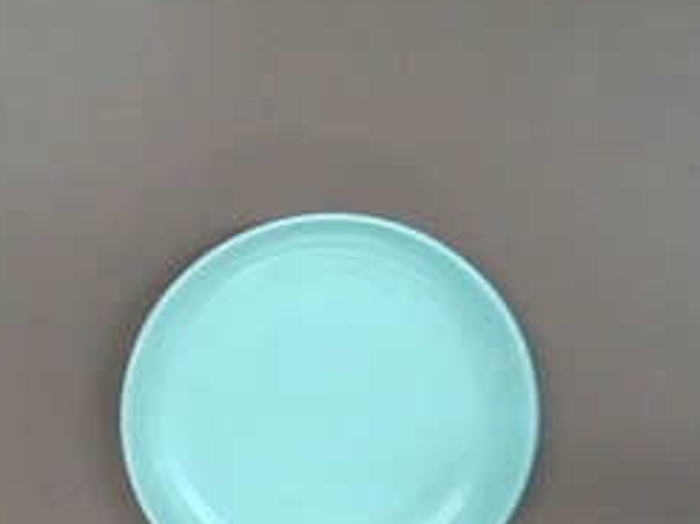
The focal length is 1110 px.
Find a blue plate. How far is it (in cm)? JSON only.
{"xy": [331, 380], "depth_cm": 54.6}
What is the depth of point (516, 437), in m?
0.535
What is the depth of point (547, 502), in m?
0.557
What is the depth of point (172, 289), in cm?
51.5
